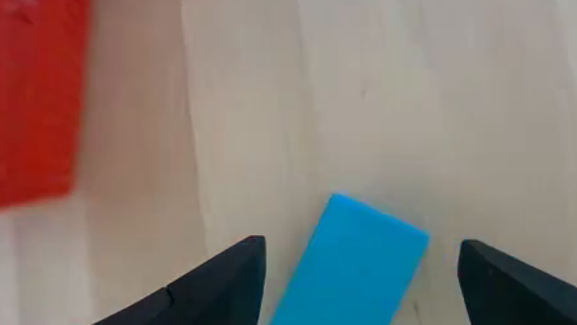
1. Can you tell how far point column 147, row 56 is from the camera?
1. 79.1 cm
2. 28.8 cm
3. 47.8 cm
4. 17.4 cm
4
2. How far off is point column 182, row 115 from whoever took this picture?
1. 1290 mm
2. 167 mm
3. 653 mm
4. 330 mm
2
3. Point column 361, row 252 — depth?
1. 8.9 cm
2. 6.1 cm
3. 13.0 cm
3
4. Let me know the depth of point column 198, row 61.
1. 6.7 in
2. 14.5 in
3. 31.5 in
1
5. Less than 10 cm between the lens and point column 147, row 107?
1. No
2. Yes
1
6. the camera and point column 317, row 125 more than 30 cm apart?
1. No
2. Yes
1
